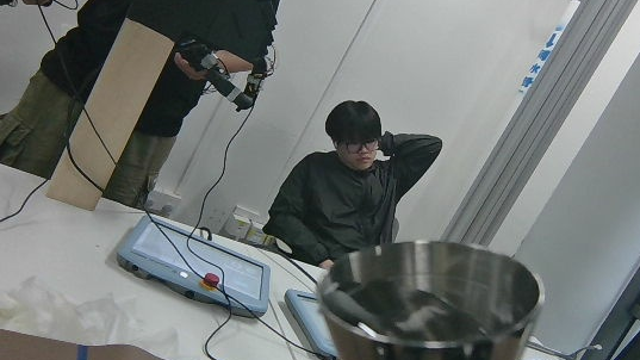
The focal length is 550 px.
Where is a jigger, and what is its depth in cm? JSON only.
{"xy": [429, 357], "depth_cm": 19.3}
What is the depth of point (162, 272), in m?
1.016
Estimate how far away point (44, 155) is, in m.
1.422
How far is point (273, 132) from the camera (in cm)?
264.4
